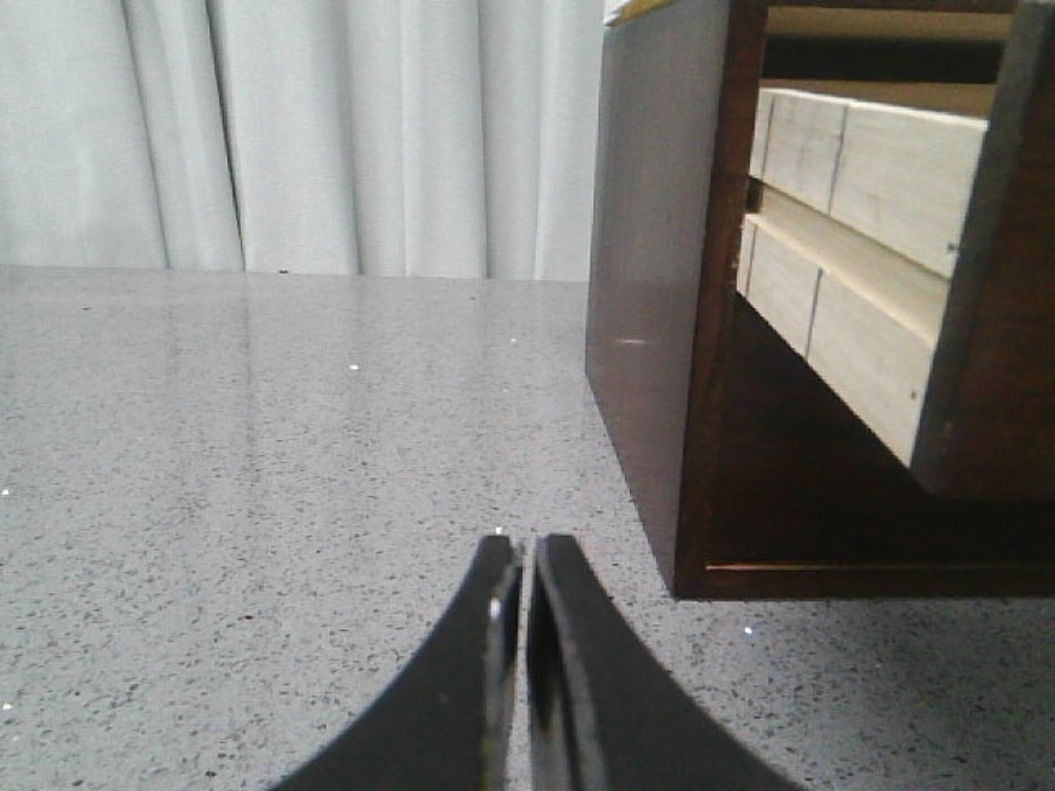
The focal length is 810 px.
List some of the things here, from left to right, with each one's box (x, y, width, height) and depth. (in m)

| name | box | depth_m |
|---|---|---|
| white curtain | [0, 0, 603, 280] | 0.748 |
| dark brown wooden shelf | [587, 0, 468, 598] | 0.280 |
| light wooden block | [737, 214, 20, 83] | 0.246 |
| light wooden block | [748, 219, 71, 137] | 0.219 |
| light wooden block | [762, 91, 87, 120] | 0.206 |
| light wooden block | [806, 275, 127, 190] | 0.164 |
| light wooden block | [831, 102, 155, 175] | 0.154 |

